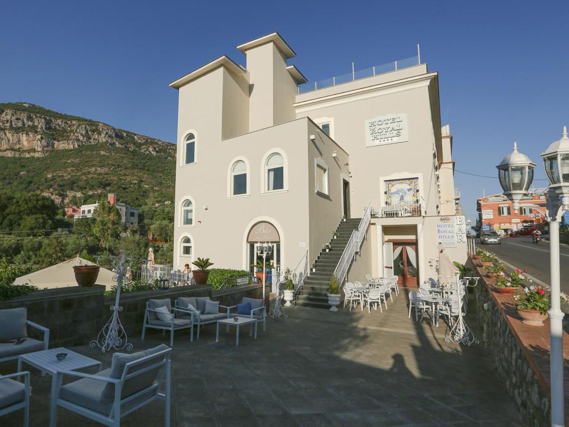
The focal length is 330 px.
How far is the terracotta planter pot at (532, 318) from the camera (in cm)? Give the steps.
Edges: (518, 313), (547, 315)
Physical size: about 34.3 cm
Size in the image = sqrt((547 - 518)^2 + (315 - 313)^2) = 29 px
Depth = focal length * physical size / size in the image = 330 * 34.3 / 29 = 390.3 cm
